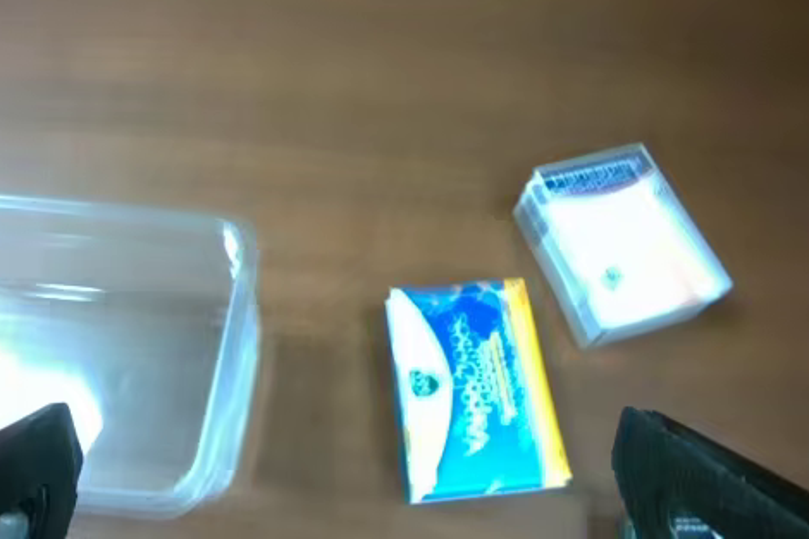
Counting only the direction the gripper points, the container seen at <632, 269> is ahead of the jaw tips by 21.2 cm.
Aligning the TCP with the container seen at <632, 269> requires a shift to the right.
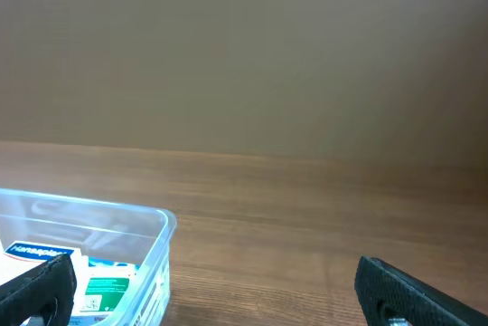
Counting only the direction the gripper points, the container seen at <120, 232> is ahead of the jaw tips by 17.3 cm.
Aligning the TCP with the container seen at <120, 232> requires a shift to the left.
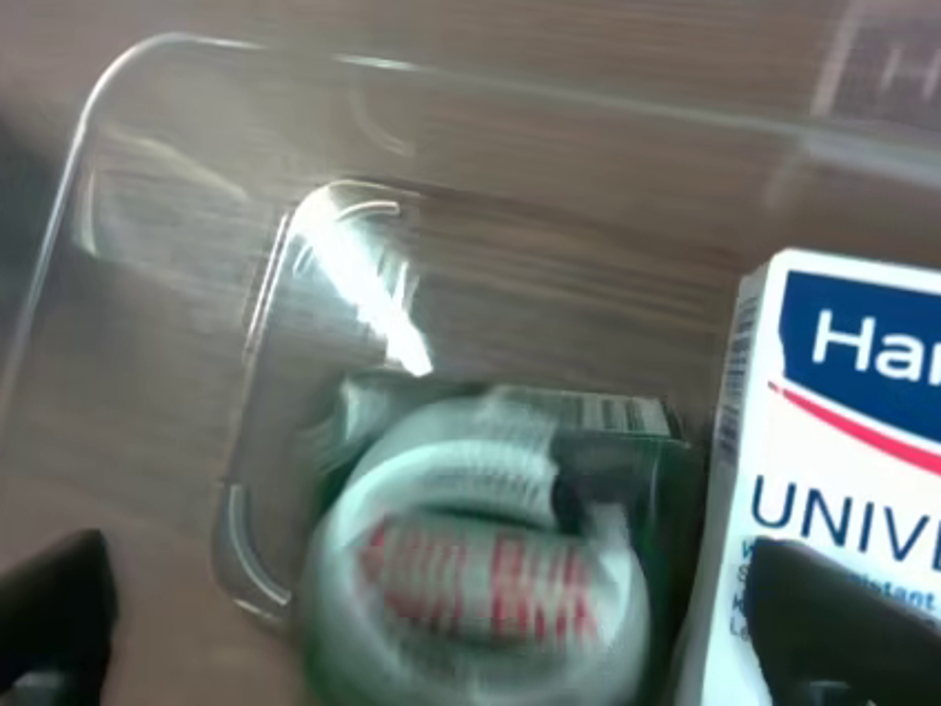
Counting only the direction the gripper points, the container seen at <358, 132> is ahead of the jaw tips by 11.6 cm.
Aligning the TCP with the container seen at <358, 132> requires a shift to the left.
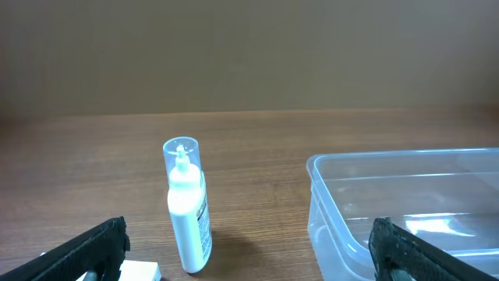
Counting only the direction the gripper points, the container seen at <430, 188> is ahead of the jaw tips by 17.5 cm.
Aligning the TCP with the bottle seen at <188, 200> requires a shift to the left.
